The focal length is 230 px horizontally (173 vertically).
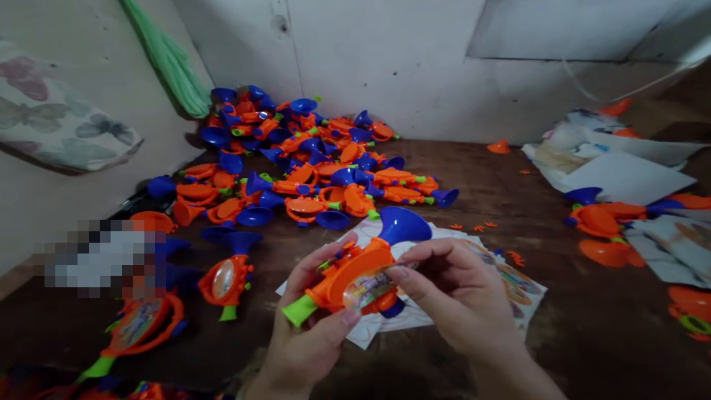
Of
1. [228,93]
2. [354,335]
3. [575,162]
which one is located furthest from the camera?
[228,93]

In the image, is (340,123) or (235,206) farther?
(340,123)

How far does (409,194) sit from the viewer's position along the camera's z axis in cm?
50.9

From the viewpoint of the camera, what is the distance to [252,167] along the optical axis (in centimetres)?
67.4

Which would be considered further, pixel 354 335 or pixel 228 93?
pixel 228 93

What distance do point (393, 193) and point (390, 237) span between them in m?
0.273

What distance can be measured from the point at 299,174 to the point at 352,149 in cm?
18.4

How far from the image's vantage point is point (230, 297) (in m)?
0.342

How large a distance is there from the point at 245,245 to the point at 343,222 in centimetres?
18.4

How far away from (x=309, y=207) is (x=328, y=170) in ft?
0.510

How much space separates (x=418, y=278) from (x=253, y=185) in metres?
0.421

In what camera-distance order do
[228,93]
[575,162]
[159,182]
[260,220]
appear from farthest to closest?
[228,93] → [575,162] → [159,182] → [260,220]

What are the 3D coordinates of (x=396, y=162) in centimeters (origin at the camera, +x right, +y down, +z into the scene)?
(10.7, -13.2, 59.1)

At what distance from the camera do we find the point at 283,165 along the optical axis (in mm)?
618

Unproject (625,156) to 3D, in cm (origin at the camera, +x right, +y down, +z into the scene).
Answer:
(61.7, -13.2, 52.0)

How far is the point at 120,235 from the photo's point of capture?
0.459 meters

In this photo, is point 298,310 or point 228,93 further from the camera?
point 228,93

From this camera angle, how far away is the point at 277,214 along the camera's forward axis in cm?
48.0

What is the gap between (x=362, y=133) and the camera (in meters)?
0.637

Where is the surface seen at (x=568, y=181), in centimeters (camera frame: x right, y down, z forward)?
(55.7, -6.6, 59.7)

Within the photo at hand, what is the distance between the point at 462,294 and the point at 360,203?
284mm

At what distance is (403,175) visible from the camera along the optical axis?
1.708 feet

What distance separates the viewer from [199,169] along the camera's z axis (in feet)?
1.832
